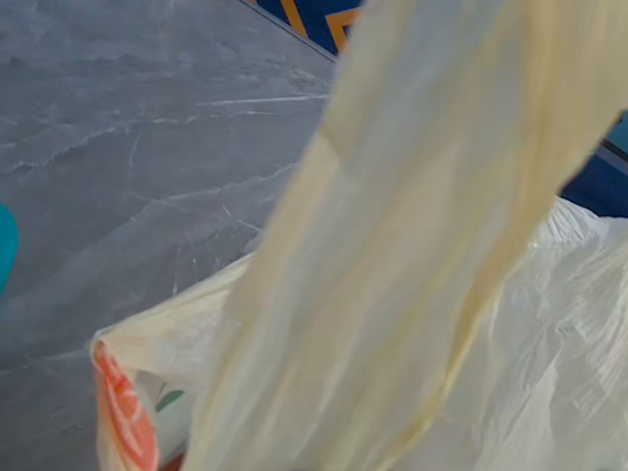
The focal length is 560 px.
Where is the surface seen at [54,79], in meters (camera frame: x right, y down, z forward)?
(-0.218, -0.132, 0.562)

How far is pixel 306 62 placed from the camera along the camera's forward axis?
2.282 ft

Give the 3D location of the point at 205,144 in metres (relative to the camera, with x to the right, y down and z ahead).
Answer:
(-0.094, -0.082, 0.565)

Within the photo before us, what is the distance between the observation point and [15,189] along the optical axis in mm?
482

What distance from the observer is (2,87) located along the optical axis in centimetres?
53.8

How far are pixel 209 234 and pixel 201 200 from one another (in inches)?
1.38

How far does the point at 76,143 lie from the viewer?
1.722 feet

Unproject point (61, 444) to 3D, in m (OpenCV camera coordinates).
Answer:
(-0.137, 0.111, 0.384)

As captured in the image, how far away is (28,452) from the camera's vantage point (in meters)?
0.38

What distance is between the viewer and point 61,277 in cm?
44.8

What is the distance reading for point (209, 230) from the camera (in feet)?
1.66

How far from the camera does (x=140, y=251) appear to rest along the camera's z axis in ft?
1.57

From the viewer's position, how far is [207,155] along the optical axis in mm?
558
